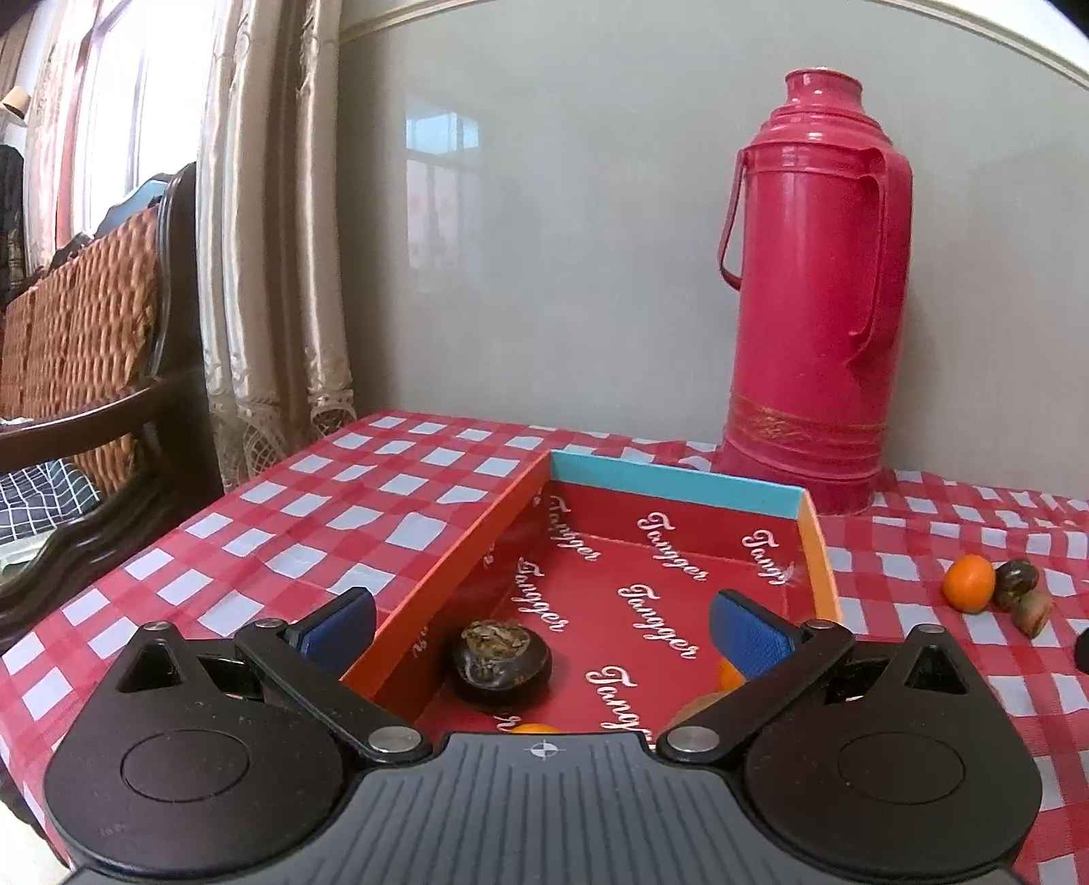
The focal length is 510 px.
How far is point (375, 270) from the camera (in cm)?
60.6
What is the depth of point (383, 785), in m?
0.051
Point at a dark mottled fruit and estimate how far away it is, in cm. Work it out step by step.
Location: (501, 662)
Edge pixels: (452, 664), (551, 664)
Apparent span = 551 − 452 = 99 px
Real span ≈ 4.3 cm
Depth = focal length × real span ÷ apparent span = 510 × 4.3 ÷ 99 = 22.2 cm
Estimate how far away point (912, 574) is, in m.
0.288
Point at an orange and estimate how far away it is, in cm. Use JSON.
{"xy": [970, 578], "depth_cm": 23.7}
